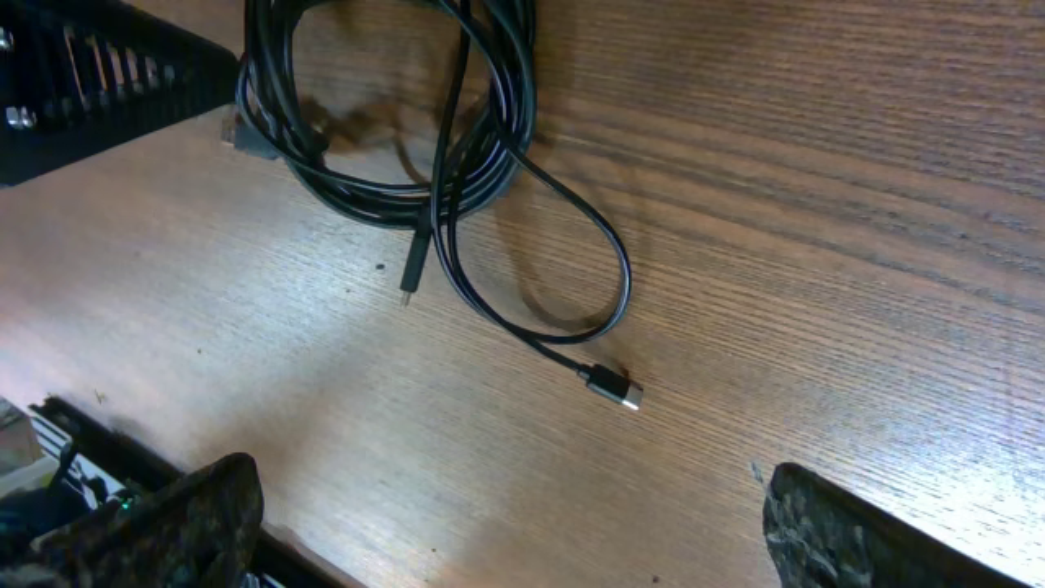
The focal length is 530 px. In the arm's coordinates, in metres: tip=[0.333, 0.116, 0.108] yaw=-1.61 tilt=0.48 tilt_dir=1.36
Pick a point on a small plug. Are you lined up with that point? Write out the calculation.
Small plug: pixel (608, 383)
Going straight down, the gripper lands at: (667, 290)
Error right in the picture ~ -0.018 m
Error up in the picture ~ -0.041 m
Picture right, in the arm's axes = (cos(yaw), sin(yaw)) = (cos(-1.61), sin(-1.61)) = (-0.039, -0.999)
Picture up, in the arm's axes = (-sin(yaw), cos(yaw)) = (0.999, -0.039)
Move = error right * picture right + error up * picture up = -0.018 * (-0.039, -0.999) + (-0.041) * (0.999, -0.039) = (-0.040, 0.020) m
New position = tip + move = (0.333, 0.116) + (-0.040, 0.020) = (0.293, 0.136) m
Distance to move = sqrt((-0.040)**2 + 0.020**2) = 0.045 m
Lined up (within 0.02 m)? 0.045 >= 0.02, so no
